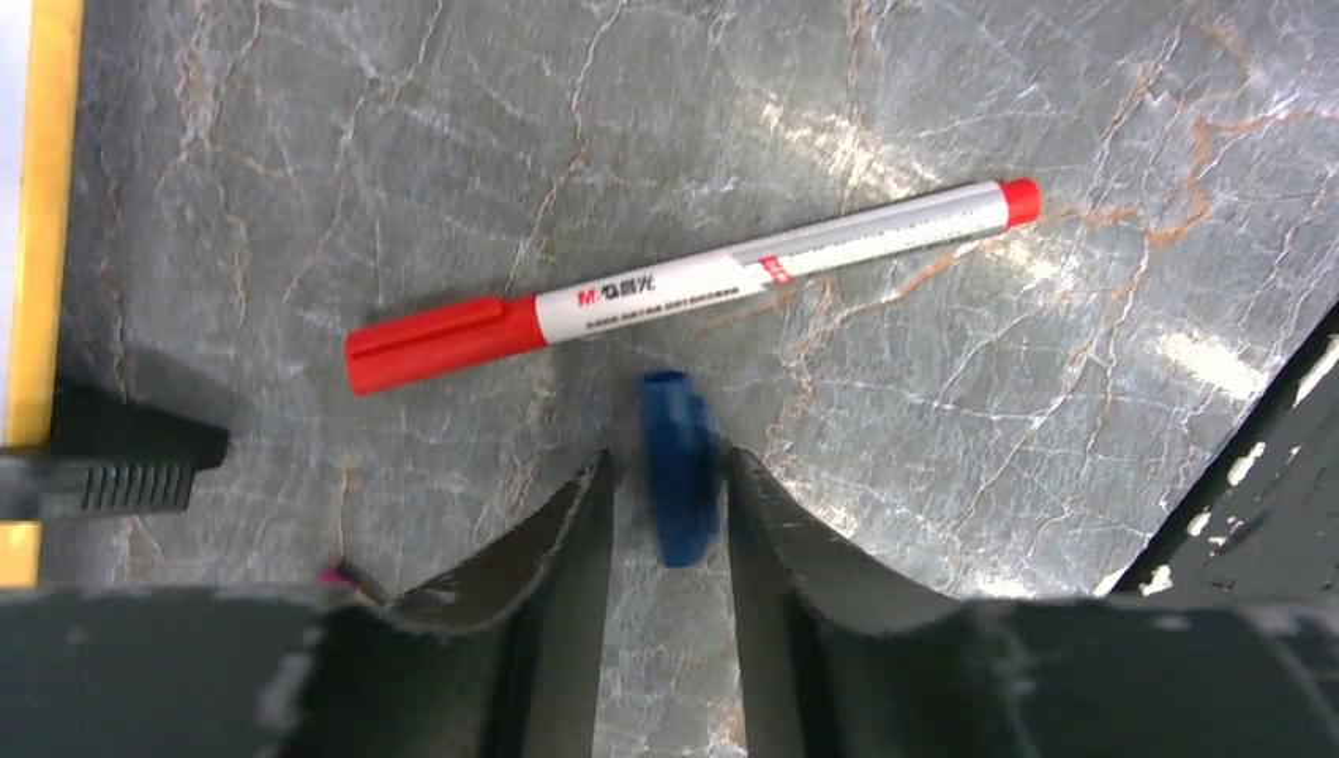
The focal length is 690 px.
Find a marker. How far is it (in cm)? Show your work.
Location: (480, 330)
Edge pixels: (347, 365), (1037, 189)
Size in pixels = √((1037 - 347)² + (365 - 189)²) = 712 px
Physical size ≈ 13.8 cm
Distance from the camera = focal length × physical size / size in pixels = 690 × 13.8 / 712 = 13.4 cm
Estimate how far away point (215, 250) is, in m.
0.138
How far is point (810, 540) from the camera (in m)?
0.094
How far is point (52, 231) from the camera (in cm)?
11.7
